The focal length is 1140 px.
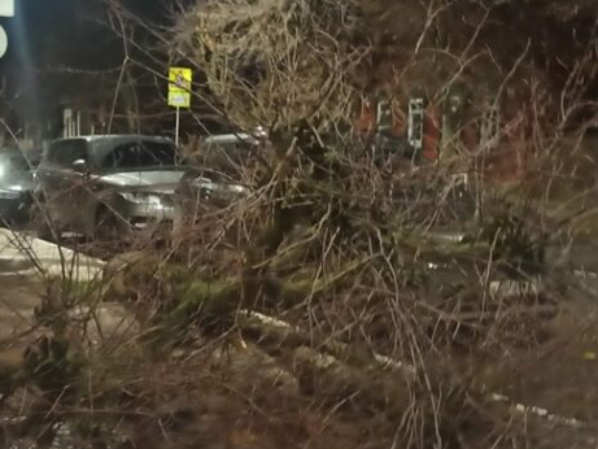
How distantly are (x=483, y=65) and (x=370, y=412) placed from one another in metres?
9.48

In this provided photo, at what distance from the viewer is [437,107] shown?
5.56 metres

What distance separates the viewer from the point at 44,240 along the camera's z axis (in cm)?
516

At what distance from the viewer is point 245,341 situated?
5070 mm

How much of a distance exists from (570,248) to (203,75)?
7.24ft

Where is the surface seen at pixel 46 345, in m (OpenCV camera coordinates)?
(-0.97, 0.46, 4.34)

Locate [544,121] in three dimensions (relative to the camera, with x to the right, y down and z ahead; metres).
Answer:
(1.15, -0.49, 5.48)

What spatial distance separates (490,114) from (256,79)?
3.79 feet

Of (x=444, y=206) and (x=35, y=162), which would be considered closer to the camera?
(x=444, y=206)

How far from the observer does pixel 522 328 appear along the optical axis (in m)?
4.74

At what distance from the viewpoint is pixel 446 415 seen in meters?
4.52

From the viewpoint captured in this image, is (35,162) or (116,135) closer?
(35,162)

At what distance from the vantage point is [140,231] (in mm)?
5228

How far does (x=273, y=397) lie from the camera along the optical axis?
497cm

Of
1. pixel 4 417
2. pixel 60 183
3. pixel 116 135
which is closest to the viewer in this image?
pixel 4 417

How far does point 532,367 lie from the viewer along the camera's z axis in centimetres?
471

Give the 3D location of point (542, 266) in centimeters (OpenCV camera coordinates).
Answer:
(102, 18, 489)

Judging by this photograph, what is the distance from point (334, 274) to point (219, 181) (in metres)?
0.96

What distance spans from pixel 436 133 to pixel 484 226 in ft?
2.04

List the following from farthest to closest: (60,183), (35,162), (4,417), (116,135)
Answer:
1. (116,135)
2. (35,162)
3. (60,183)
4. (4,417)

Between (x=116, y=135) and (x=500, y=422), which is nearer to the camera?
(x=500, y=422)

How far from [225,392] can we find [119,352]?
56 centimetres

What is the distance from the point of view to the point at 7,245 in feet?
18.4
